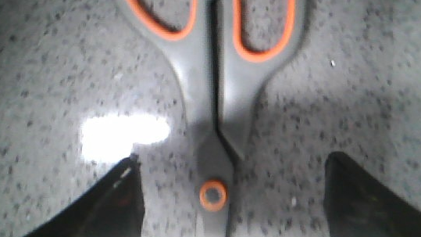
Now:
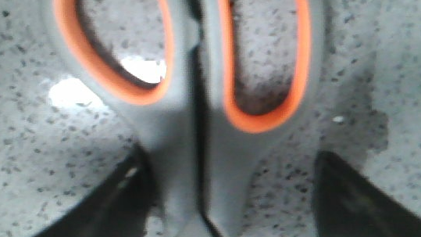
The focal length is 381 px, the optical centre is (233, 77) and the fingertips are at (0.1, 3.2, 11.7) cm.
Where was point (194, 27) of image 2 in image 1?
out of view
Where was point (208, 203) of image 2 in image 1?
[221, 121]
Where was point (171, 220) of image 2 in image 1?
[193, 134]
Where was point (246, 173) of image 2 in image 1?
[250, 96]
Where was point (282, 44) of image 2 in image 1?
[276, 2]
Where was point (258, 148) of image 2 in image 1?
[259, 75]
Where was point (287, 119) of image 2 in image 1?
[281, 51]
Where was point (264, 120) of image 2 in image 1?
[263, 54]
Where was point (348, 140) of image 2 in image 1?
[331, 78]
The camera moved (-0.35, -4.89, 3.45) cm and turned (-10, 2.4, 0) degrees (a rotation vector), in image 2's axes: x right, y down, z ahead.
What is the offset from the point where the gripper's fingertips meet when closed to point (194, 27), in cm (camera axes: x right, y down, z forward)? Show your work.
In image 1: out of view, so can't triangulate
Depth by eye ≈ 10.8 cm
Right of the camera = (x − centre x) × depth ÷ focal length = (194 − 233) × 10.8 ÷ 381 = -1.1 cm
Down from the camera = (y − centre y) × depth ÷ focal length = (27 − 77) × 10.8 ÷ 381 = -1.4 cm
From the fingertips = (right, down, depth) − fingertips = (-1.1, -1.4, 10.8) − (0.1, 3.2, 11.7) = (-1.2, -4.6, -0.9) cm
Is that point where the fingertips would close? no
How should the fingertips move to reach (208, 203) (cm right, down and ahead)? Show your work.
In image 1: (221, 121)
Lens distortion: small
With the camera's turn undone = (221, 121) rotated by (10, -2.4, 0) degrees = (205, 54)
Parallax in y = 54 − 203 = -149 px
Pixels from centre = 54 − 77 = -23 px
Depth = (focal length × move down − pixels from centre × move ahead) ÷ parallax = (381 × (-4.89) − (-23) × 3.45) ÷ (-149) = (-1863.09 − (-79.35)) ÷ (-149) = -1783.74 ÷ (-149) = 12.0 cm
Right of the camera = (x − centre x) × depth ÷ focal length = (208 − 233) × 12.0 ÷ 381 = -0.8 cm
Down from the camera = (y − centre y) × depth ÷ focal length = (203 − 77) × 12.0 ÷ 381 = 4.0 cm
From the fingertips = (right, down, depth) − fingertips = (-0.8, 4.0, 12.0) − (0.1, 3.2, 11.7) = (-0.9, 0.8, 0.3) cm
Is that point where the fingertips would close? yes
